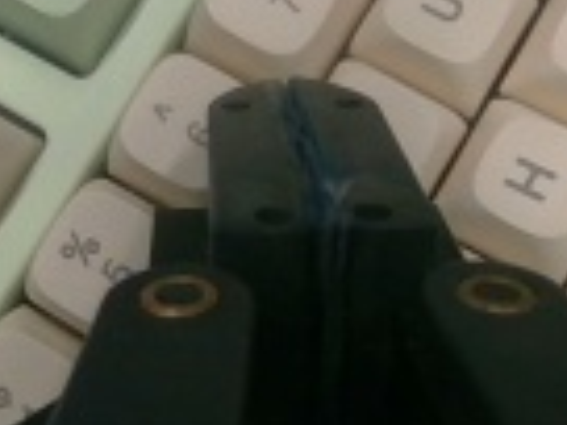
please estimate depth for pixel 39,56 Around 11.7 cm
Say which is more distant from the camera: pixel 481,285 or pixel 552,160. Pixel 552,160
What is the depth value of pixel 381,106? Around 10.8 cm
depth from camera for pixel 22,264 Around 10.8 cm
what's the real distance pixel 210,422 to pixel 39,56 Around 7.1 cm
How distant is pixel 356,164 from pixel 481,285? Around 1.7 cm
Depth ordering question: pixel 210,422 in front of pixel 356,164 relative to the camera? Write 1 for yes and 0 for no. 1
